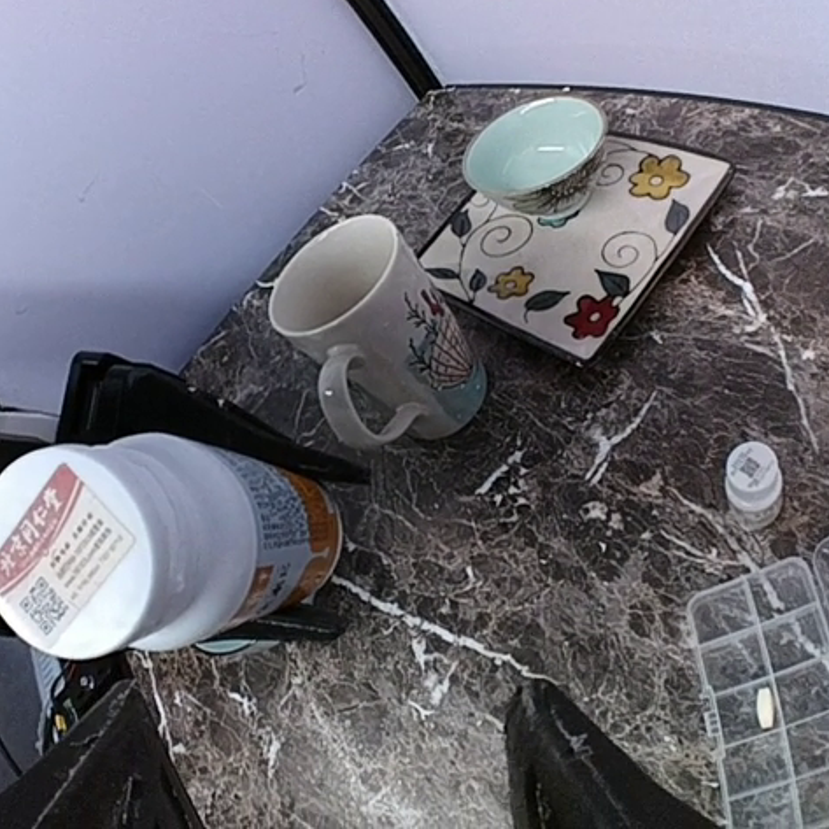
Operator: Suppose someone pokes the white pill bottle at <146, 540> so it slides right in the picture; does it go toward the centre or away from the centre of the frame? Format: JSON
Robot: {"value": "toward the centre"}
Operator: Suppose this picture is shown in a mirrored, selfie-style preview. Does the white pill bottle at <146, 540> appear on the left or right side of the small bottle at <754, 479>? Format: JSON
Robot: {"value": "right"}
Operator: Someone says the cream mug at <353, 277> is farther from the camera than the small bottle at <754, 479>. Are they right? Format: JSON
Robot: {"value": "yes"}
Operator: Starting at the small bottle at <754, 479> in the picture, which direction, left or right, leads horizontally to the cream mug at <353, 277>? Format: JSON
Robot: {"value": "left"}
Operator: Would the cream mug at <353, 277> need a longer hook than the small bottle at <754, 479> to pull it in to the camera? Format: JSON
Robot: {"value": "yes"}
Operator: Starting at the middle of the photo, does the path to the square floral plate at <563, 284> head away from or towards the left border? Format: JSON
Robot: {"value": "away from"}
